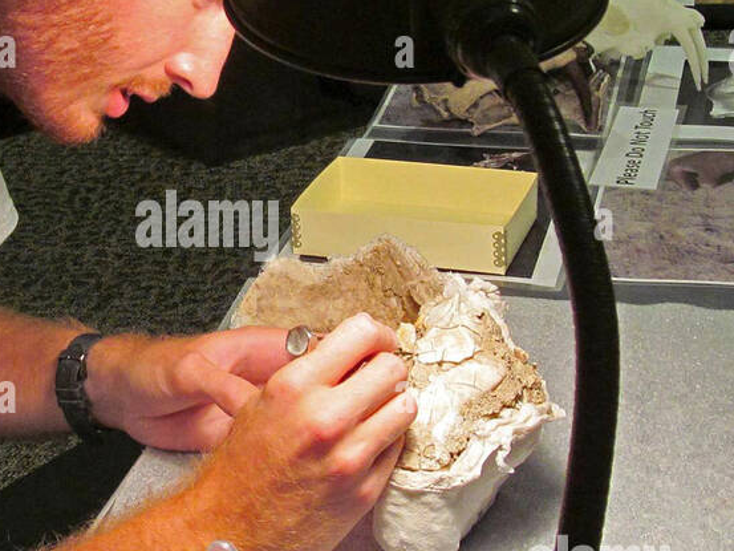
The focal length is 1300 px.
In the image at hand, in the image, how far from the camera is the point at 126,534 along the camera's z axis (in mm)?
1027

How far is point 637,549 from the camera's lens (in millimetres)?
1119

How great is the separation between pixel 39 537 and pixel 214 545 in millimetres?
618

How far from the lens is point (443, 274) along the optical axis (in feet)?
4.46

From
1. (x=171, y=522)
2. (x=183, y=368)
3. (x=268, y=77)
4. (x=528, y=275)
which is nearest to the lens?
(x=171, y=522)

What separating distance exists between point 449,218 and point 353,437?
0.61 meters

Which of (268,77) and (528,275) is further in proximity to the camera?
(268,77)

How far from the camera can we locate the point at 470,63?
2.03 feet

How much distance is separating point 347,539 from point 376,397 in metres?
0.16

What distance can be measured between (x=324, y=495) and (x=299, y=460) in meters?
0.04

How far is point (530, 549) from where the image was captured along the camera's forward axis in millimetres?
1142

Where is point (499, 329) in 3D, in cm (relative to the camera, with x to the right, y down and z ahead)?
(12, 5, 120)

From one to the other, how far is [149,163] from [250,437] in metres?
2.60

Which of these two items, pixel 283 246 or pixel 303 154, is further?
pixel 303 154

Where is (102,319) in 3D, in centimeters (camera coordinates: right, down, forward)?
(-59, 10, 284)

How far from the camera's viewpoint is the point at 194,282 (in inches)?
118

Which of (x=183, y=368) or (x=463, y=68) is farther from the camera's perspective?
(x=183, y=368)

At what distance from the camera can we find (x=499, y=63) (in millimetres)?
602

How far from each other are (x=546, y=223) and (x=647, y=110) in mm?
353

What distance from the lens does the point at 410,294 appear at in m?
1.28

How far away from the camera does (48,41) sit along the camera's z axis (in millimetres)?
1085

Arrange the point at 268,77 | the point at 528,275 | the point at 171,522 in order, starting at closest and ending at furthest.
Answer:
the point at 171,522
the point at 528,275
the point at 268,77

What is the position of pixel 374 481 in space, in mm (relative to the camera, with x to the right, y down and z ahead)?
(6, 167, 1058)
